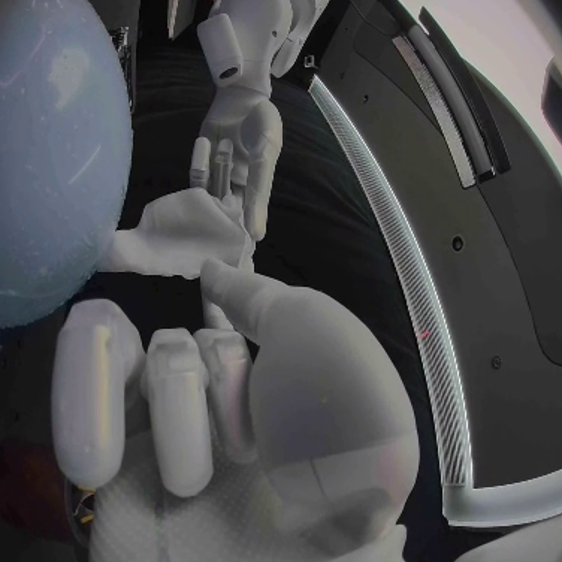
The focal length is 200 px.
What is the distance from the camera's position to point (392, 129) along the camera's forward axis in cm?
135.2

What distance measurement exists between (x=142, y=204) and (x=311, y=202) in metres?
0.876

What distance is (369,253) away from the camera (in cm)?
122.2

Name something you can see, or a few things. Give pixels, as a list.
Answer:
- mask (172,238)

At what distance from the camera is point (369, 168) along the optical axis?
150.8 cm

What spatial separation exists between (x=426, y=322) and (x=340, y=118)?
1.704m

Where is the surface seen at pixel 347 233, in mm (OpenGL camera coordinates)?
(404, 233, -1190)

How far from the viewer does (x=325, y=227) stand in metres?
1.107

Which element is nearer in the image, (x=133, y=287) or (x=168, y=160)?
(x=133, y=287)

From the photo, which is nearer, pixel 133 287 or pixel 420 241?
pixel 133 287

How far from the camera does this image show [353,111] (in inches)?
66.41

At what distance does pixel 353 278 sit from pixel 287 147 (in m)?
0.842

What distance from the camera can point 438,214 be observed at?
1.073 m

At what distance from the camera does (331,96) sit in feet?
6.305

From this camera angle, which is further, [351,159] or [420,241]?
[351,159]

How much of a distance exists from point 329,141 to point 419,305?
4.430 feet

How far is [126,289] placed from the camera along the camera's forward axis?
53.2cm

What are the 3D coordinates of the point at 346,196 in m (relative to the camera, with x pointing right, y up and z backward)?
(0.467, 0.488, -1.378)
